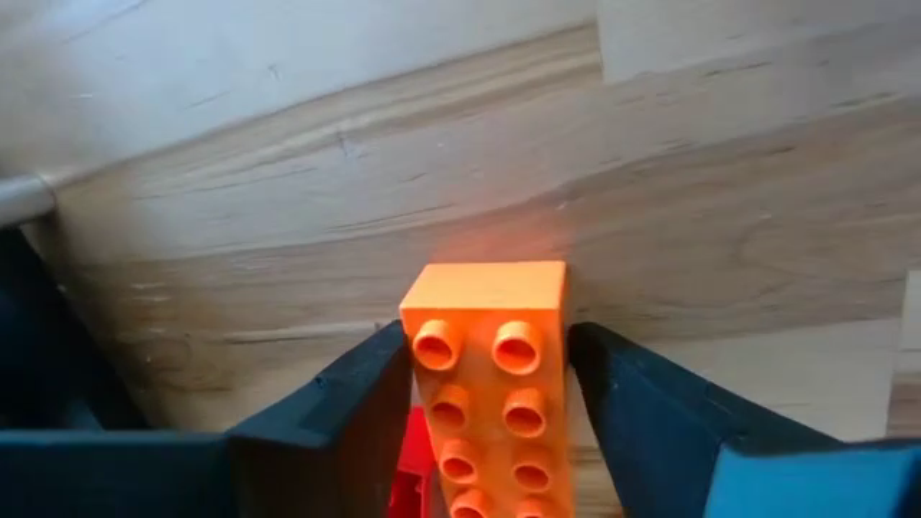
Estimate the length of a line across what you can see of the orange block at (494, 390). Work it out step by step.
Physical size ≈ 2.9 cm
Edge pixels: (420, 393), (562, 388)
Size in pixels = sqrt((562 - 420)^2 + (393 - 388)^2) = 142 px
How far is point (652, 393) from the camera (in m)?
0.07
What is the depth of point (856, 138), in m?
0.07
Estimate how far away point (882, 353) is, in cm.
9.0
